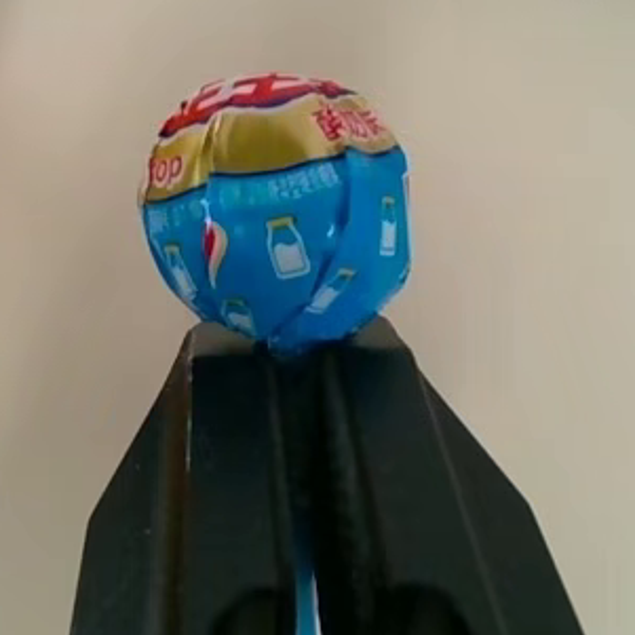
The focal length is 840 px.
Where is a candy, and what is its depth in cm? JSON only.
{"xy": [273, 201], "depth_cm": 7.5}
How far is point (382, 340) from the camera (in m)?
0.082
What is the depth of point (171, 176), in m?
0.080
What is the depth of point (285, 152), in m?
0.076
